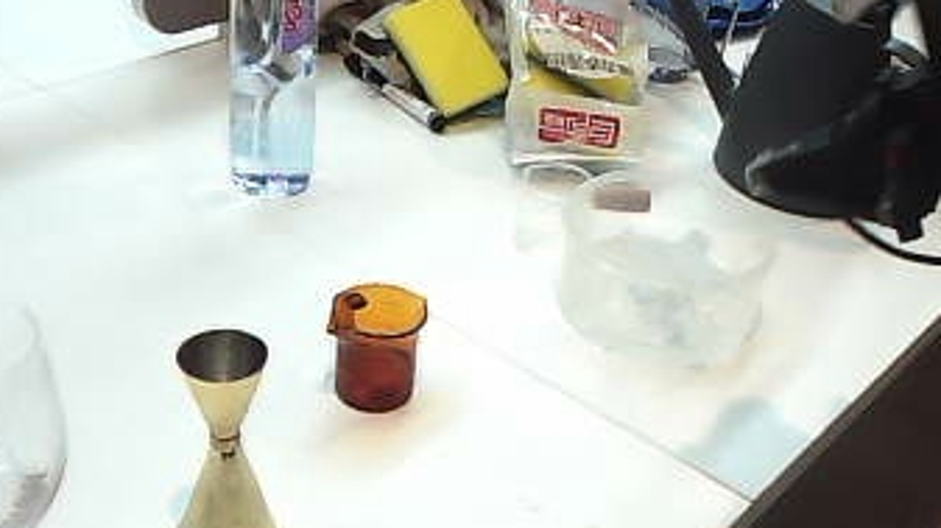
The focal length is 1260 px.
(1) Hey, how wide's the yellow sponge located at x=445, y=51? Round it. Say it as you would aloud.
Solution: seven centimetres
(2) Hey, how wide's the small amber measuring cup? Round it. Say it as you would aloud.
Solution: four centimetres
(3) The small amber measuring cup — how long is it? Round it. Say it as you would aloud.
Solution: eight centimetres
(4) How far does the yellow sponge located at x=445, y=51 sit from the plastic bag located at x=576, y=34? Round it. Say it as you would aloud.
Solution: twelve centimetres
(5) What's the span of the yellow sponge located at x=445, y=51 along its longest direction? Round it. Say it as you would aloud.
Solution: eleven centimetres
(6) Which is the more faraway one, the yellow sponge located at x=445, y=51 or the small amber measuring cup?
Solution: the yellow sponge
